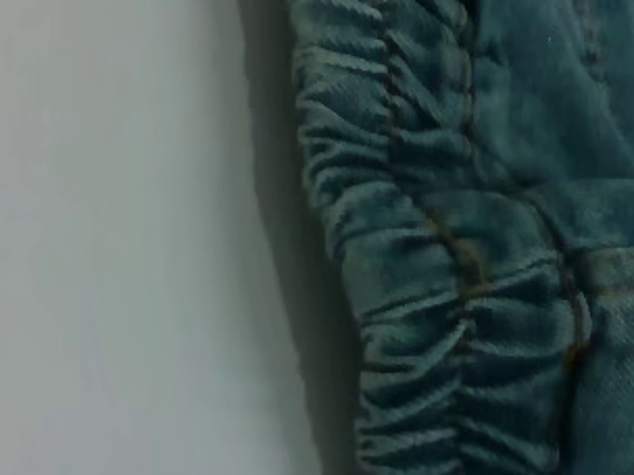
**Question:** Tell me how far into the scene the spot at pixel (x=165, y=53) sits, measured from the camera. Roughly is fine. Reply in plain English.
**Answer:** The spot at pixel (x=165, y=53) lies at roughly 23 cm from the camera.

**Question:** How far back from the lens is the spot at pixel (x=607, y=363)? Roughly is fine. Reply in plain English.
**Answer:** The spot at pixel (x=607, y=363) has a depth from the camera of 24 cm.

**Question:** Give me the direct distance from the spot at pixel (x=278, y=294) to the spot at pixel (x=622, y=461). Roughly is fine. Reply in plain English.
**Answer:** The distance separating the spot at pixel (x=278, y=294) and the spot at pixel (x=622, y=461) is roughly 8 cm.

